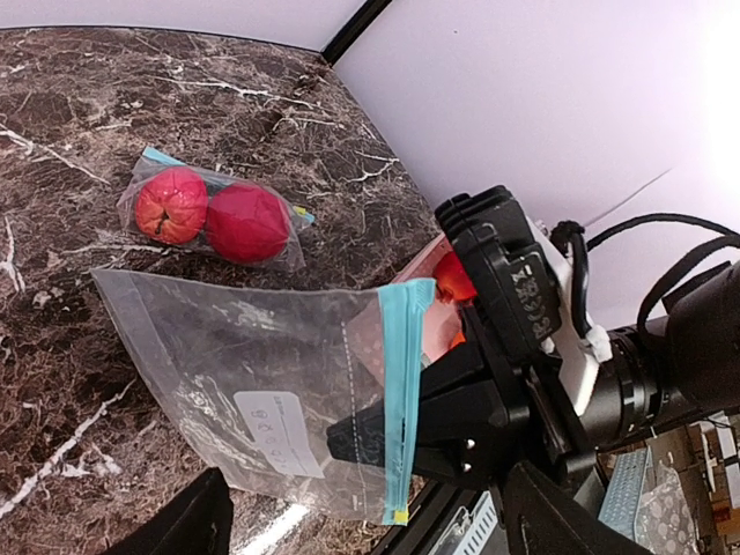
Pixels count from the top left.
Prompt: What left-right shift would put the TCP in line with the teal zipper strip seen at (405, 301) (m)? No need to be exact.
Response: Right 0.01 m.

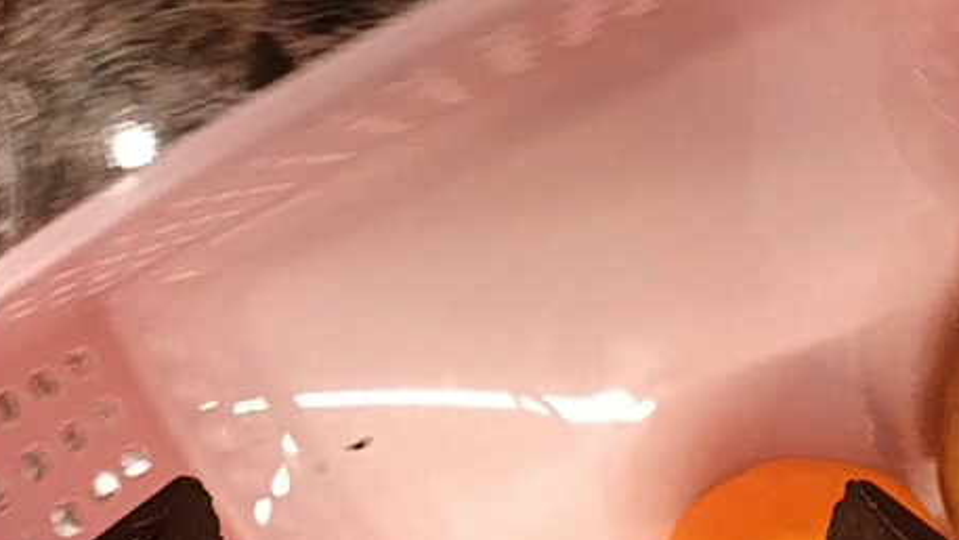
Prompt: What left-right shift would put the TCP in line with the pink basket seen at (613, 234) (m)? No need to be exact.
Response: Right 0.02 m.

